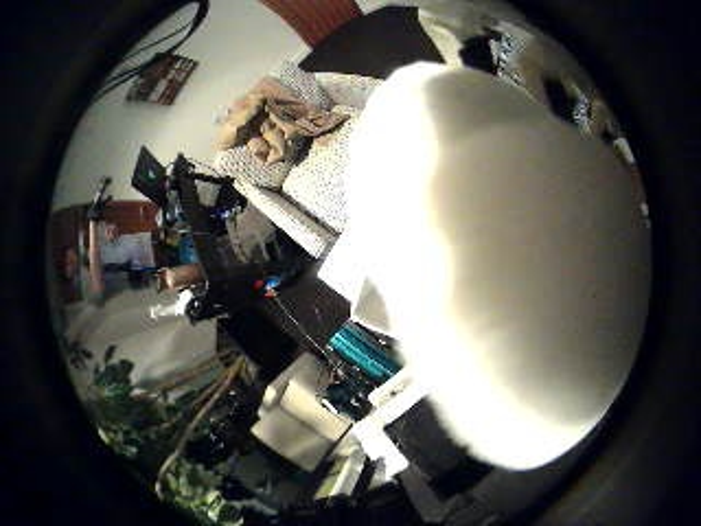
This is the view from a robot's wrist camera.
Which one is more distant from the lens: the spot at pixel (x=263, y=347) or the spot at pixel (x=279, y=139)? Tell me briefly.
The spot at pixel (x=263, y=347) sits farther back.
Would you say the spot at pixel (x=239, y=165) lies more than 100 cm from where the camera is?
No
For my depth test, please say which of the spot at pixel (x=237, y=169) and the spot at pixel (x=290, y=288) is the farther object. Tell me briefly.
The spot at pixel (x=290, y=288) is further away.
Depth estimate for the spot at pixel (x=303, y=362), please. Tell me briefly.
119.0 cm from the camera.
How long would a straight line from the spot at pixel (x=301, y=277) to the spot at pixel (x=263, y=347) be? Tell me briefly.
It's about 69.4 cm.
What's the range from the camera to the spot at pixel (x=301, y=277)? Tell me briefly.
Around 132.7 cm.
